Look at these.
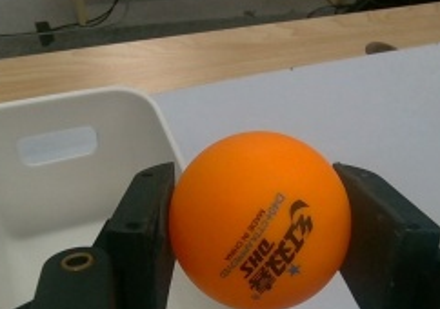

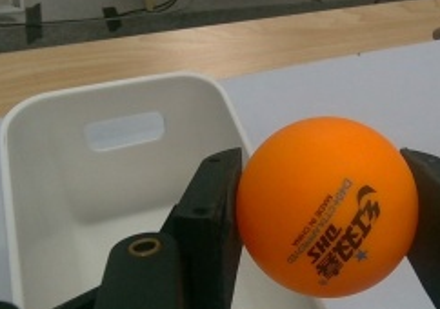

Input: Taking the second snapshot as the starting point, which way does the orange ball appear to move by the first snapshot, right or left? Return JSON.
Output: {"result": "left"}
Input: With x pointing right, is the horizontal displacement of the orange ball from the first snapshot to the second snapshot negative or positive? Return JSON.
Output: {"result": "positive"}
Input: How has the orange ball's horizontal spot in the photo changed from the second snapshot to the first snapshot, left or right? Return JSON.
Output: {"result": "left"}
